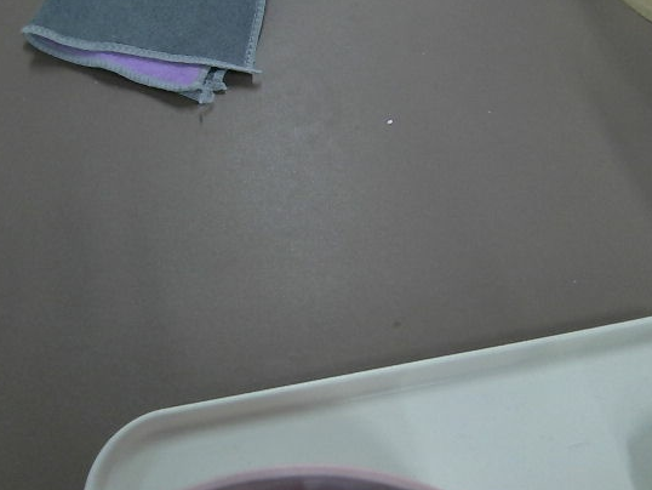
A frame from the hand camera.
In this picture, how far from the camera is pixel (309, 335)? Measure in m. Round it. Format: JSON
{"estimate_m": 0.27}
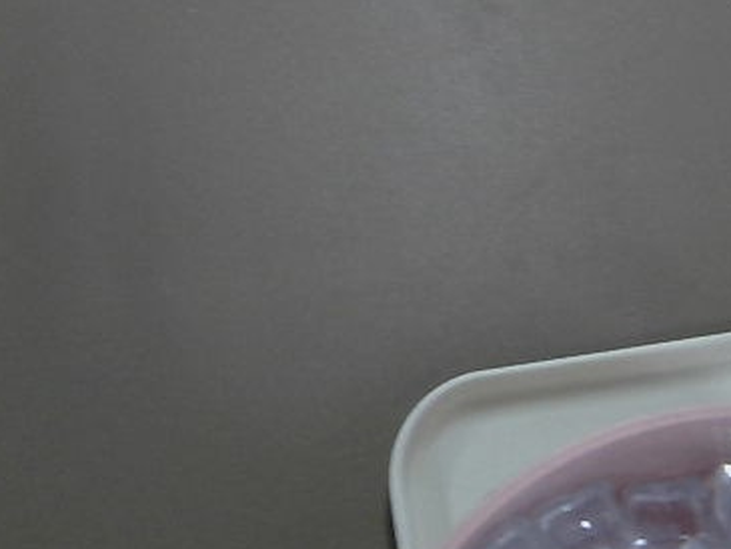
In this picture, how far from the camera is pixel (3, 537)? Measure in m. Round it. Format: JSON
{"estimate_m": 0.30}
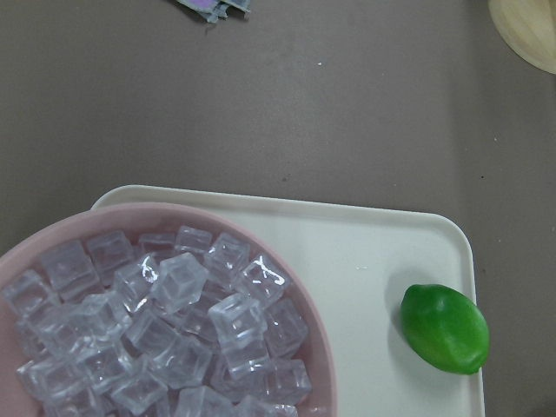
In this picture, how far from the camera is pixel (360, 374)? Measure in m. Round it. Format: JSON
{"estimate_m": 0.31}
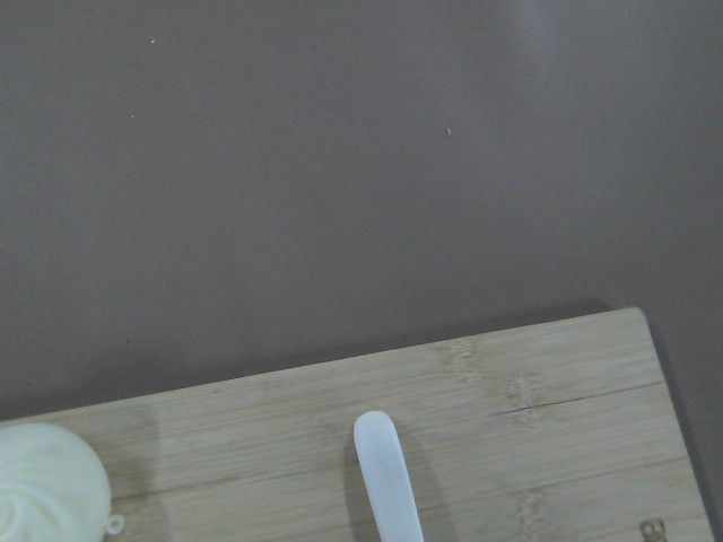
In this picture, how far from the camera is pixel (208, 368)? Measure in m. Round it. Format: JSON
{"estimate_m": 0.24}
